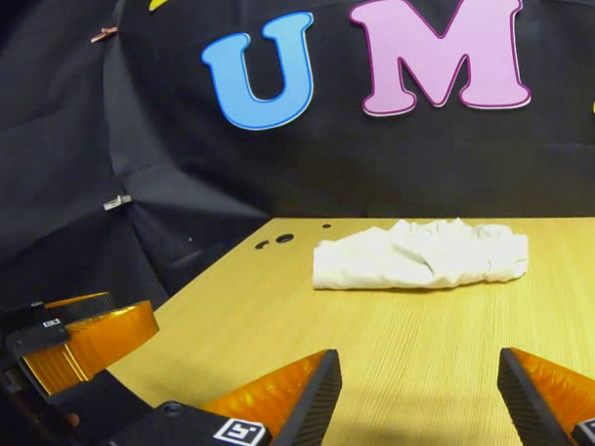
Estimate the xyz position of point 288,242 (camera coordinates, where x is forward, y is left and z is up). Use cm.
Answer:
(88.2, 2.6, -6.1)

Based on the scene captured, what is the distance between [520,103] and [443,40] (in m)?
0.22

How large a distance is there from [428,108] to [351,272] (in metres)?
0.41

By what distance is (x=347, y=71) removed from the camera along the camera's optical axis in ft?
1.98

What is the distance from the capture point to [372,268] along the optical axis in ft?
1.91

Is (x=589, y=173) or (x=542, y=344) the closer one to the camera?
(x=542, y=344)

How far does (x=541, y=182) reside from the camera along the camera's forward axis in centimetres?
52.3

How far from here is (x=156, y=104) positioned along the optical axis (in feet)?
2.92

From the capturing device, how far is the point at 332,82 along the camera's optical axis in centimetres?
62.9

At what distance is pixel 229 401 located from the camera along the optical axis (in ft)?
0.33

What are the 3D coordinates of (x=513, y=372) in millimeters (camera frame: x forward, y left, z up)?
(94, -83, -74)

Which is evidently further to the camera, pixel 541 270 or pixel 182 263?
pixel 182 263

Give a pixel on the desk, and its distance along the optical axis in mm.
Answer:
(417,436), 270 mm

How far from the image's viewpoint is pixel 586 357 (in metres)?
0.26

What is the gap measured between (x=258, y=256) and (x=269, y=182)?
8.99 inches

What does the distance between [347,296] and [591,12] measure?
0.86 metres

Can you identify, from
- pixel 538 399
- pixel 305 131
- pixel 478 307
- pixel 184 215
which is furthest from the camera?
pixel 184 215

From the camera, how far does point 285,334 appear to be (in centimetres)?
52.8
